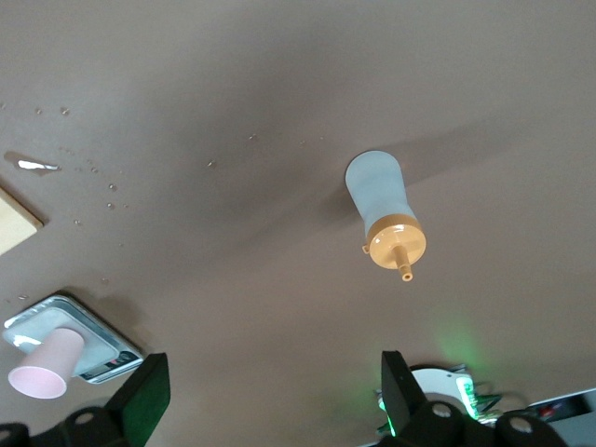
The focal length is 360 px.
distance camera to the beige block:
0.501 meters
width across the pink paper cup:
0.071 meters
